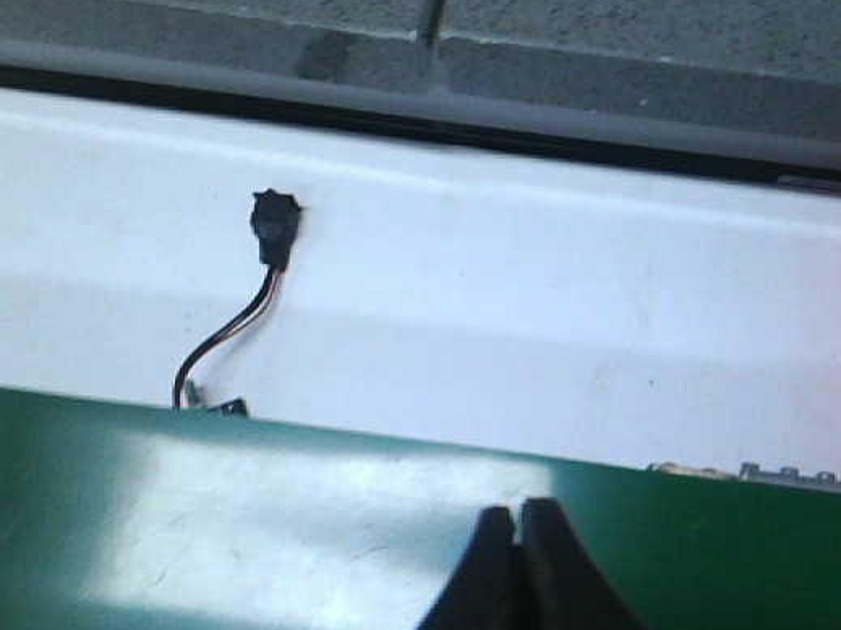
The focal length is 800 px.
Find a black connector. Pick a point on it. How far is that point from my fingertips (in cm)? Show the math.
Where the fingertips would meet: pixel (534, 567), depth ≈ 11.7 cm
Black connector: pixel (276, 214), depth ≈ 39.9 cm
Ahead = object depth - fingertip depth = 39.9 - 11.7 = 28.2 cm
Right of the fingertips ≈ -12.1 cm
Down from the fingertips ≈ -9.9 cm
Straight-line distance = √(ahead² + right² + down²) = √(28.2² + (-12.1)² + (-9.9)²) = 32.2 cm
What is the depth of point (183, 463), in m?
0.30
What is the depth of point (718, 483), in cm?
29.4
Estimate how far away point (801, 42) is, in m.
0.33
